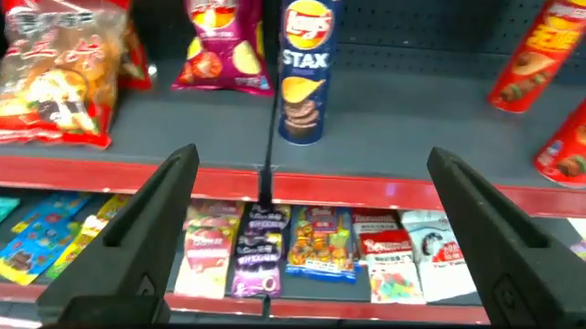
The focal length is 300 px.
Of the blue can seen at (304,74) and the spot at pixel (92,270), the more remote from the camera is the blue can seen at (304,74).
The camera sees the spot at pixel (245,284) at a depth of 67.0 centimeters.
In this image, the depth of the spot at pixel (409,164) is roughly 40.2 centimeters.
